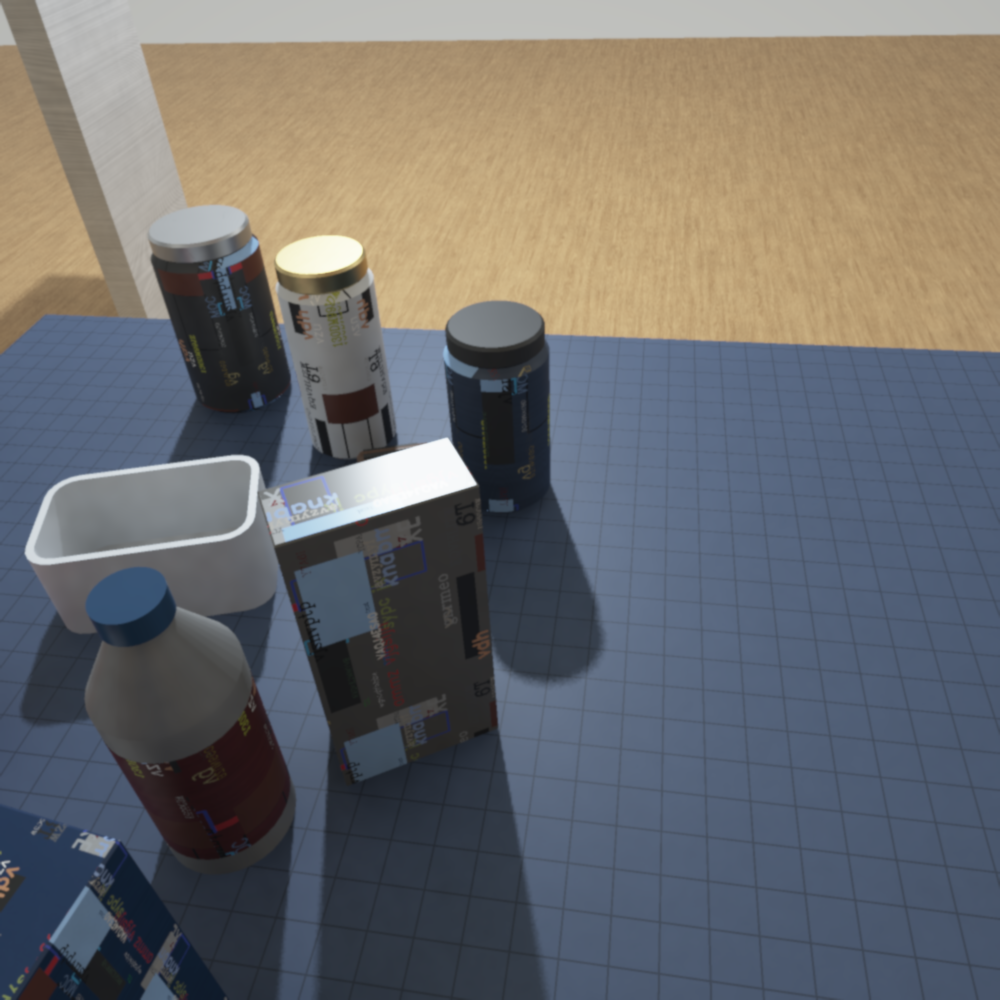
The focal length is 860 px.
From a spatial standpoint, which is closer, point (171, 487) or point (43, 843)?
point (43, 843)

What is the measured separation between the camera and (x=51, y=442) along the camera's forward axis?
2.246 feet

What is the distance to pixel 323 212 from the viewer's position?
2.789 meters

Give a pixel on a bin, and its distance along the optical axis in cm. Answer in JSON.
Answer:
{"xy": [153, 519], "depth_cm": 57.7}

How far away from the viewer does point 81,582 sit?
502 millimetres

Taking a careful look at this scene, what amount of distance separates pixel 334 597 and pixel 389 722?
3.81 inches

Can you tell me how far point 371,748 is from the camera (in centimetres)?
43.0

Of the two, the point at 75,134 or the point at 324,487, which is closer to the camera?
the point at 324,487

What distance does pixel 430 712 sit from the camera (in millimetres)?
431

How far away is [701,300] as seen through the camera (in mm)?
2236

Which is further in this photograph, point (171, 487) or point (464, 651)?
point (171, 487)

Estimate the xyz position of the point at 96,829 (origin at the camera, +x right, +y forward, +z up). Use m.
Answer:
(-0.203, 0.431, -0.166)

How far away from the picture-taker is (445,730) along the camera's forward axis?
0.446 meters

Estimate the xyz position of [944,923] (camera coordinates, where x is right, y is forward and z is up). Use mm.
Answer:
(196, 379, -187)

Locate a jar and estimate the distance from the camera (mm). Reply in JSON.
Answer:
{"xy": [220, 307], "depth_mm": 636}

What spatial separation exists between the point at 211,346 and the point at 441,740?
0.371m

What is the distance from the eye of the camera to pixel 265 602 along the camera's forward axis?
543 millimetres

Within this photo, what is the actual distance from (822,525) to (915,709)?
147mm

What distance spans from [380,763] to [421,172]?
2.890m
